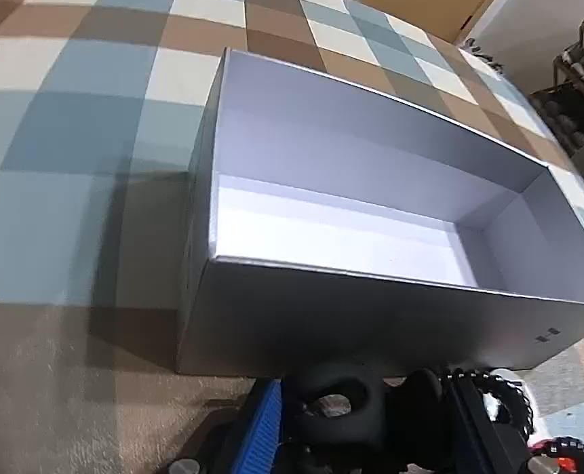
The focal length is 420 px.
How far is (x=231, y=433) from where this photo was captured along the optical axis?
0.285 feet

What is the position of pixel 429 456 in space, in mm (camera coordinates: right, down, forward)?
(36, 60, 99)

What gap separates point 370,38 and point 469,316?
36.5 cm

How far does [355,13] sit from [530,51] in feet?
6.346

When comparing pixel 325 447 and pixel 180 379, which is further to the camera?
pixel 180 379

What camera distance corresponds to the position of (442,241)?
22.0cm

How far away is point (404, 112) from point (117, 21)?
222 millimetres

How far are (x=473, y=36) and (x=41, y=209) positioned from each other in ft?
8.579

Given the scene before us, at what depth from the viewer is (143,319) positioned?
0.137 metres

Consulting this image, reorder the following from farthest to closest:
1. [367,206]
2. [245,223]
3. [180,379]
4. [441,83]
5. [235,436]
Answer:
[441,83] > [367,206] > [245,223] > [180,379] > [235,436]

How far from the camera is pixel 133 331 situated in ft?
0.435

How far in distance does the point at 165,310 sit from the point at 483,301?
106 millimetres

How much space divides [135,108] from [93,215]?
7.6cm

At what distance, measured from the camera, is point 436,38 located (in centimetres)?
51.9

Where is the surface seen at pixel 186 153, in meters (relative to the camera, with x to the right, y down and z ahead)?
(-0.052, -0.040, 0.195)

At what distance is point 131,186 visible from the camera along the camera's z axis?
0.170m

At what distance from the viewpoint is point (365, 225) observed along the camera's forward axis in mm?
204

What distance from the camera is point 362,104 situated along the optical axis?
16.7cm

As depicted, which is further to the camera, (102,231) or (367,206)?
(367,206)

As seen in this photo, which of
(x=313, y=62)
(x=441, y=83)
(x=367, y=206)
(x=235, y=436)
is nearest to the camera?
(x=235, y=436)

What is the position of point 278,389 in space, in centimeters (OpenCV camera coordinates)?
(-0.5, 4.3, 11.2)

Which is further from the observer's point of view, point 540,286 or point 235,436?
point 540,286

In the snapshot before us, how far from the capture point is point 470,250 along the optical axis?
0.737 feet
